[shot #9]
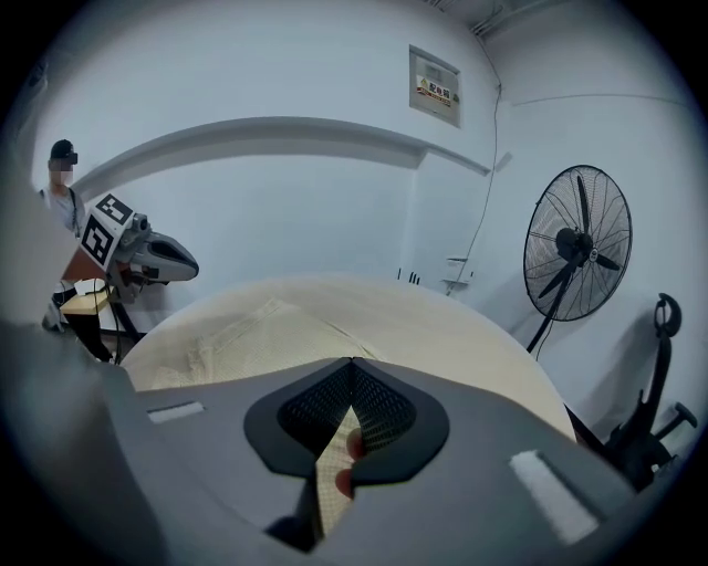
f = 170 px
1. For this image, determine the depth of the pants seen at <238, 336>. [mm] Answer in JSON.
{"result_mm": 323}
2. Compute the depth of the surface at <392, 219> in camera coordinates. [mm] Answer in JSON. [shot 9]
{"result_mm": 1117}
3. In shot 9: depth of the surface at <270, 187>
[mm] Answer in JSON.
{"result_mm": 833}
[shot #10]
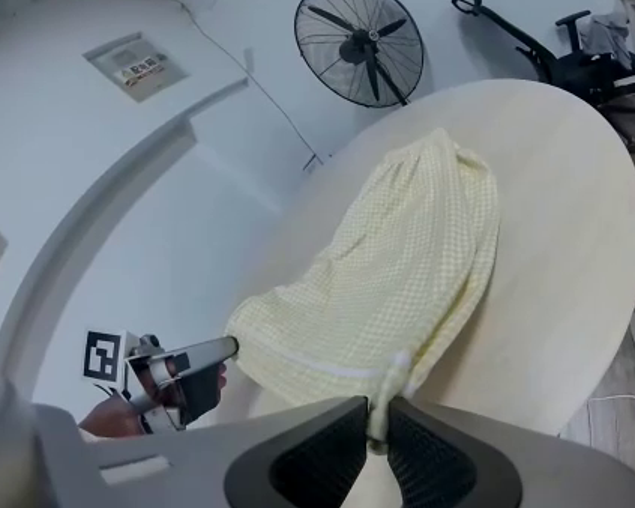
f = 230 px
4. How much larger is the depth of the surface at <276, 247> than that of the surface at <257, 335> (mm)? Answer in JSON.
{"result_mm": 432}
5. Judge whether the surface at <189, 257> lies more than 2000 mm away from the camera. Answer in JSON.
{"result": false}
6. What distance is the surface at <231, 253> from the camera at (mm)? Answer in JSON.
{"result_mm": 1296}
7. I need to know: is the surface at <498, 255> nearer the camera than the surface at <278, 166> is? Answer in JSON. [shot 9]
{"result": false}
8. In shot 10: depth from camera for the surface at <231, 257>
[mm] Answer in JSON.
{"result_mm": 1291}
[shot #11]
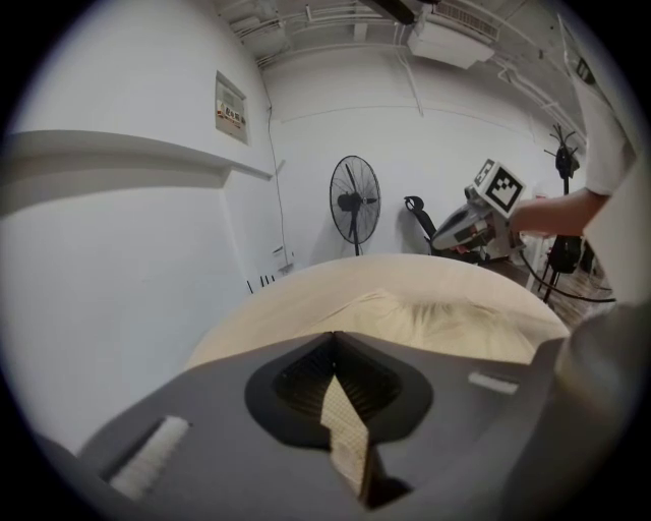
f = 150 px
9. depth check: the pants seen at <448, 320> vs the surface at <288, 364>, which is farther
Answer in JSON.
{"result": "pants seen at <448, 320>"}
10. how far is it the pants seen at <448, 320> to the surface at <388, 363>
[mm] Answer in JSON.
{"result_mm": 327}
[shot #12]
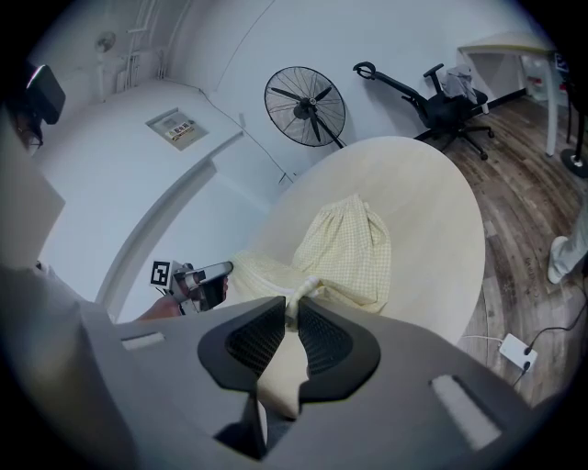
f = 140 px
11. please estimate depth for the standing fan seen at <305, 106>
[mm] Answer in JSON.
{"result_mm": 949}
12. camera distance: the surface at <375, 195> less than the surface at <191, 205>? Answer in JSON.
{"result": true}
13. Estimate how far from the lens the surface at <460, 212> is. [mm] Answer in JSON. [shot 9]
{"result_mm": 1121}
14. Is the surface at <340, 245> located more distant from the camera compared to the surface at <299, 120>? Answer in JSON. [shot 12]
{"result": false}
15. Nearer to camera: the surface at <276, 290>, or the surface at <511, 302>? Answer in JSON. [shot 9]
{"result": "surface at <276, 290>"}
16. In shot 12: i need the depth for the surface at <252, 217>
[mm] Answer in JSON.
{"result_mm": 1435}
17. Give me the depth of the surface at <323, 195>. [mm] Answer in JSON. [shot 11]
{"result_mm": 1594}
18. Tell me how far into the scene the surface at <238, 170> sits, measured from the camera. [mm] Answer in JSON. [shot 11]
{"result_mm": 987}
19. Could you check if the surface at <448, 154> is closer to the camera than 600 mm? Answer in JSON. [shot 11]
{"result": false}
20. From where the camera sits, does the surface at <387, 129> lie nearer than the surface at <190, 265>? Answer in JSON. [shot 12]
{"result": false}
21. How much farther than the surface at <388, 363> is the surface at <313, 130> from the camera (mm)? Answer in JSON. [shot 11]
{"result_mm": 1306}
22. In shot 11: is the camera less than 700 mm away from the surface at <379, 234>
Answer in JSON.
{"result": false}
